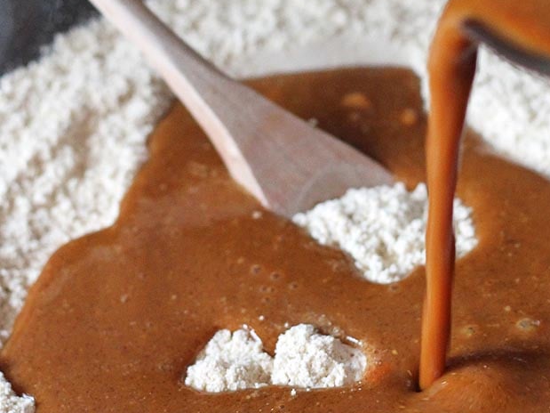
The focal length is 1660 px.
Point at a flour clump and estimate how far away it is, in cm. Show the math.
Location: (382, 228)
Edge pixels: (293, 219), (474, 233)
Span in pixels = √((474 - 293)² + (233 - 219)²) = 182 px
True span ≈ 6.3 cm
Distance = focal length × true span / span in pixels = 1660 × 6.3 / 182 = 57.5 cm
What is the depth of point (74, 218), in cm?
58.8
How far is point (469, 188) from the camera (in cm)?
58.9
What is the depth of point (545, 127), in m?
0.605
